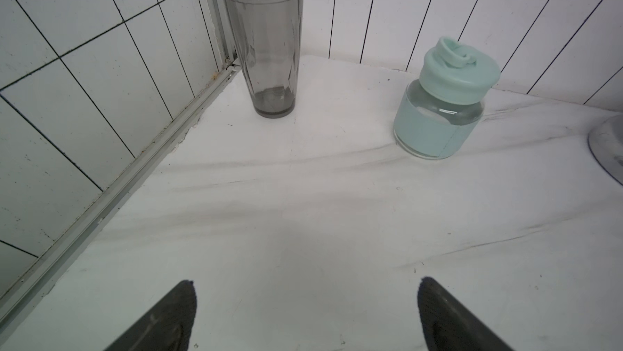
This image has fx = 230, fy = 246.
From the fingertips, the distance to the mint-lidded jar @ column 443, row 101 comes to 8 inches.
From the fingertips, the distance to the grey tumbler @ column 266, row 46 comes to 9 inches.
